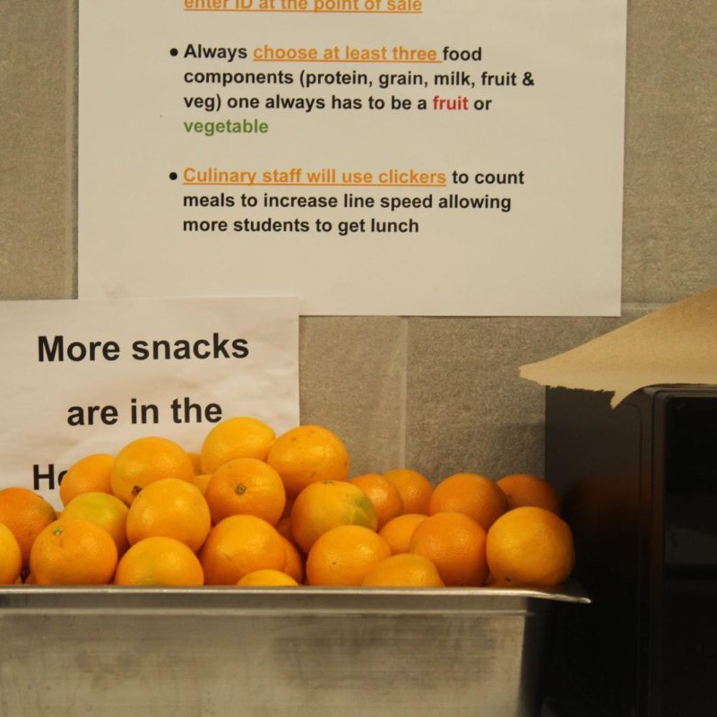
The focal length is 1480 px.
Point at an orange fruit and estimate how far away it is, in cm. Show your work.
Position in the image: (159, 564)
Edges: (116, 565), (202, 565)
Span in the image = 202 - 116 = 86 px
Actual span: about 6.5 cm
Distance from the camera = focal length * actual span / span in the image = 1480 * 6.5 / 86 = 111.9 cm
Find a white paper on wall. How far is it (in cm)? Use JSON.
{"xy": [131, 377], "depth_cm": 137.3}
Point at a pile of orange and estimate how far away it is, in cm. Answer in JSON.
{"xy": [262, 521], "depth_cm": 119.0}
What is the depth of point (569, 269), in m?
1.380
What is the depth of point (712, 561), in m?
1.071
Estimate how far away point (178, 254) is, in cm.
137.3
